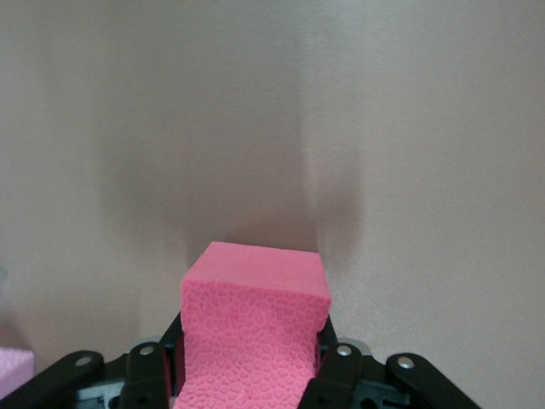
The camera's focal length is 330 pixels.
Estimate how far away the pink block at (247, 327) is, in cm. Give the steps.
Actual size ≈ 5.2 cm
Opposite edges: (183, 324), (318, 332)
Size in pixels = sqrt((318 - 183)^2 + (332 - 324)^2) = 135 px
Depth = focal length * actual size / size in pixels = 330 * 5.2 / 135 = 12.7 cm
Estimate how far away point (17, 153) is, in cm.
18.9
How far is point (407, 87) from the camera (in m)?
0.17
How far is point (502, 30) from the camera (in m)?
0.17
